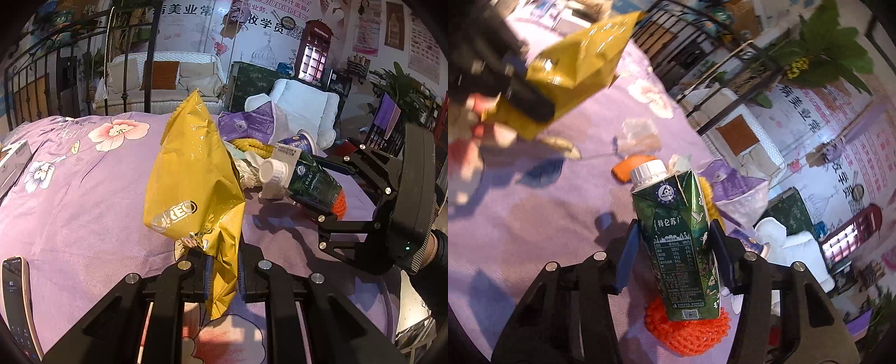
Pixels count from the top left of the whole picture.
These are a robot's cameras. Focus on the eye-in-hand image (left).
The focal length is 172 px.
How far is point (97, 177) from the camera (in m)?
0.225
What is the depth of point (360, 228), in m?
0.121
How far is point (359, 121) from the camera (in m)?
1.930
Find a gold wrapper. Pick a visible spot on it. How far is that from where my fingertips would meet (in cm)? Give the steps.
Where the fingertips would meet: at (224, 233), depth: about 13.1 cm
Gold wrapper: at (193, 182), depth: about 8.4 cm
Ahead = object depth - fingertip depth = 8.4 - 13.1 = -4.7 cm
Right of the fingertips: about -1.5 cm
Down from the fingertips: about -3.8 cm
Straight-line distance = sqrt(ahead^2 + right^2 + down^2) = sqrt((-4.7)^2 + (-1.5)^2 + (-3.8)^2) = 6.2 cm
